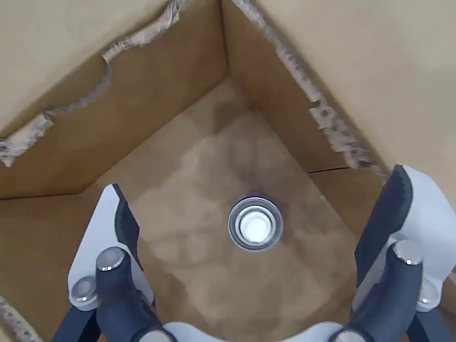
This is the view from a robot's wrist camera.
<question>With the gripper opened to 3 inches, will the spray can fit between the fingers? Answer yes or no.</question>
<answer>yes</answer>
<question>The open cardboard box or the spray can, which one's closer?</question>
<answer>the open cardboard box</answer>
